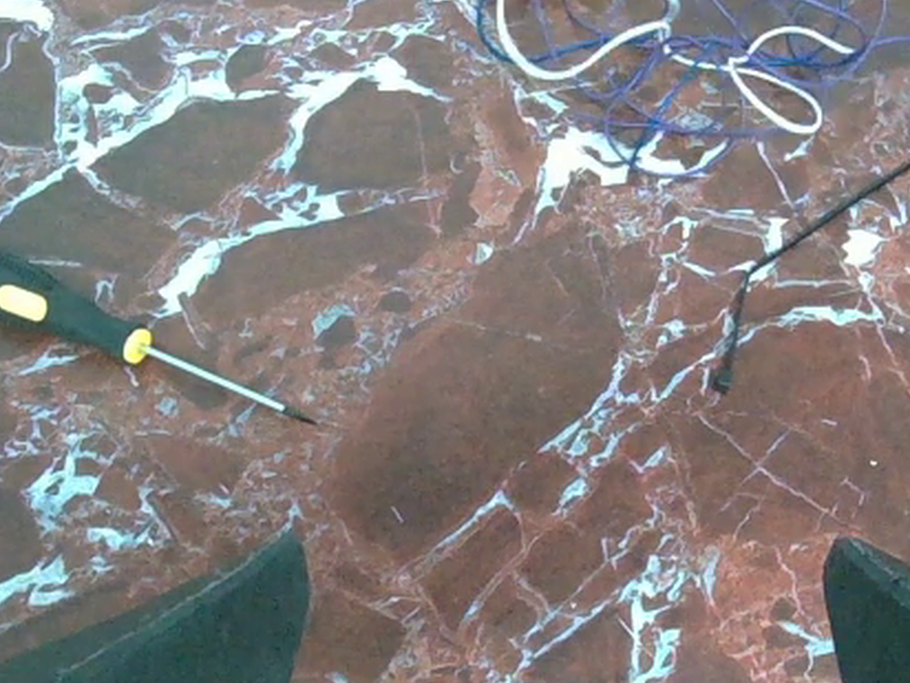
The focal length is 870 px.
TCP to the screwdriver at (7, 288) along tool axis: 16.9 cm.
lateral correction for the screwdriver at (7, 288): Left.
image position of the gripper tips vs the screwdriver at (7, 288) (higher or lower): Lower.
